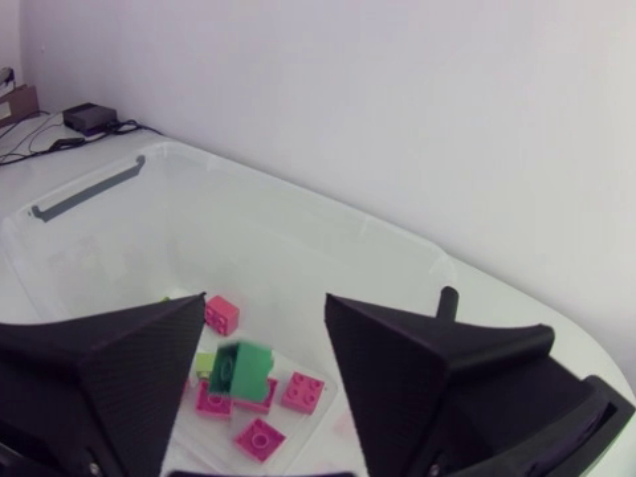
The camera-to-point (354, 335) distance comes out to 9.3 cm.
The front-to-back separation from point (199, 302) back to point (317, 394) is 15.1 cm.
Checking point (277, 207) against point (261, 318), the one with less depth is point (277, 207).
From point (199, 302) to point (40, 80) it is 205.0 cm.
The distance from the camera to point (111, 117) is 70.3 cm.
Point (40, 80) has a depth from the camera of 101.5 cm.
